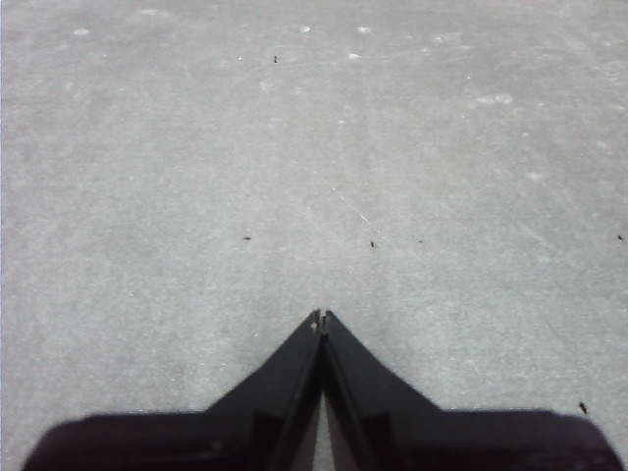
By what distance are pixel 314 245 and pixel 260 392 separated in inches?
6.67

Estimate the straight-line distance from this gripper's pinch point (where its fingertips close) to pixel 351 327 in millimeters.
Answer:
84

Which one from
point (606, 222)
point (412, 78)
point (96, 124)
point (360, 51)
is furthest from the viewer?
point (360, 51)

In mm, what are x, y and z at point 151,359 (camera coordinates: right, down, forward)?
(-76, 55, 201)

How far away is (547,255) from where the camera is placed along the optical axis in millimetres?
249

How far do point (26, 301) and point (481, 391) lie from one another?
22.0cm

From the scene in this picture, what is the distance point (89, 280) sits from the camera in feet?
0.76

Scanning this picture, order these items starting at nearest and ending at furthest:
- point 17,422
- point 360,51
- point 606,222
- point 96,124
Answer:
point 17,422 → point 606,222 → point 96,124 → point 360,51

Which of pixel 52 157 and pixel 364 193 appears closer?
pixel 364 193

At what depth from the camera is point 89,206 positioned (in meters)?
0.27

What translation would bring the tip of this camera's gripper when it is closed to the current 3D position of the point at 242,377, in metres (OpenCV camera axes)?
(-0.034, 0.035, 0.062)

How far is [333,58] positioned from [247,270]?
0.920 feet

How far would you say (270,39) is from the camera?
466 millimetres

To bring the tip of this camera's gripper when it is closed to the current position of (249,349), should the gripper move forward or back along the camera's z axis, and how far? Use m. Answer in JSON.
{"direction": "forward", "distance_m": 0.072}

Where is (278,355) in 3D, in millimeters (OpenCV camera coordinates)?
(-10, 27, 101)

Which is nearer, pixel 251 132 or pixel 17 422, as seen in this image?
pixel 17 422

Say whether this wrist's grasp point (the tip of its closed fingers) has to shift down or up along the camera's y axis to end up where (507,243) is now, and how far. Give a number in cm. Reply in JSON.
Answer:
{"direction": "up", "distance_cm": 2.2}

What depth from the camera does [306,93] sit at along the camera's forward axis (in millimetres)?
384

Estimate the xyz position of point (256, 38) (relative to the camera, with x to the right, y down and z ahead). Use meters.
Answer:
(-0.068, -0.207, 0.468)

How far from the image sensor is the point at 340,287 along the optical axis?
0.23m

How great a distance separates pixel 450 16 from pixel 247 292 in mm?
450

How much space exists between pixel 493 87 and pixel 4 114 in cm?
40.5

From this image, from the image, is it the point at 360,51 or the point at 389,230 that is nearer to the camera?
the point at 389,230

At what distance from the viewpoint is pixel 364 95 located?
38.2 centimetres

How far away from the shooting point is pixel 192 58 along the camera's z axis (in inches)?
16.97

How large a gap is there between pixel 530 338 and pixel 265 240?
145 mm

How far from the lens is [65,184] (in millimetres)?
289
